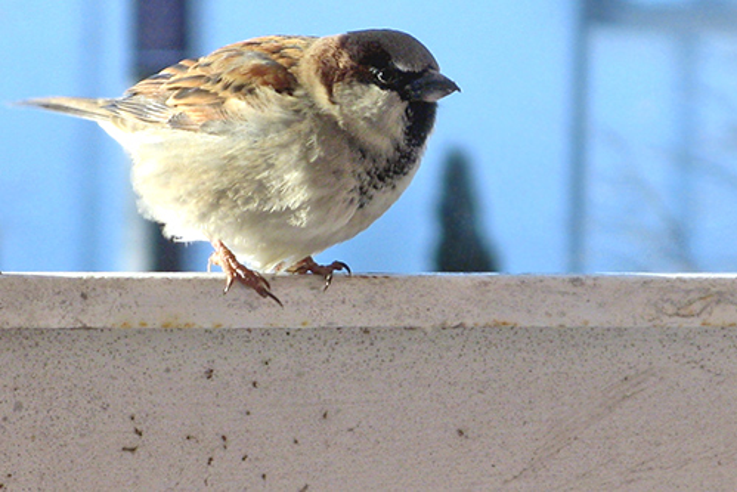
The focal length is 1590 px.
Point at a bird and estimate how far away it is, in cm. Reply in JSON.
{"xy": [275, 145], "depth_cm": 48.1}
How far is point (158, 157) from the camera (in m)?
0.518
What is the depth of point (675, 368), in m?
0.416
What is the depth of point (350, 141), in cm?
48.9
